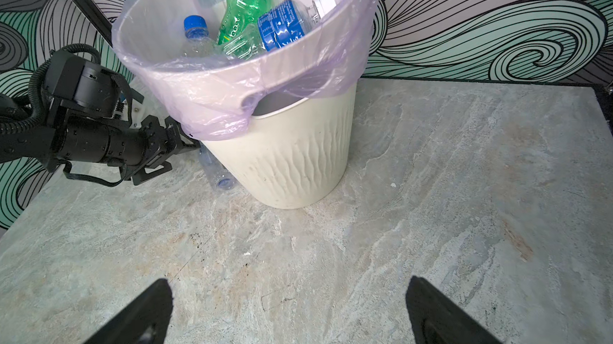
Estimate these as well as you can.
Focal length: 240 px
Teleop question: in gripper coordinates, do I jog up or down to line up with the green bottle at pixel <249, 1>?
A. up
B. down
A
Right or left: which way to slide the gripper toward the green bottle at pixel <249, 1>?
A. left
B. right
A
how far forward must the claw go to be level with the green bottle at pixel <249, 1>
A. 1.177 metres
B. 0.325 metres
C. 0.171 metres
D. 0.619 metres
B
